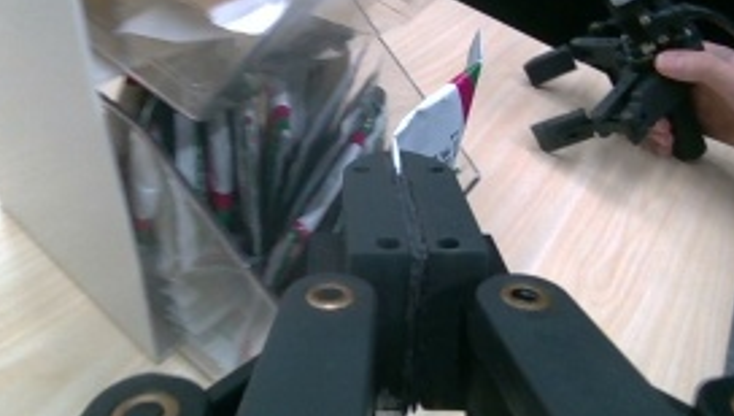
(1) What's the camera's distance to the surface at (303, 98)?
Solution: 21.8 cm
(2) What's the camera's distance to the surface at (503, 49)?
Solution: 55.1 cm
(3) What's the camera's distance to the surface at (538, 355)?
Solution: 6.3 cm
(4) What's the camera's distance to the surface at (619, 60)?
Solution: 44.8 cm
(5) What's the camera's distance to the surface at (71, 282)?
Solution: 26.8 cm
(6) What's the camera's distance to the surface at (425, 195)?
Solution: 9.6 cm
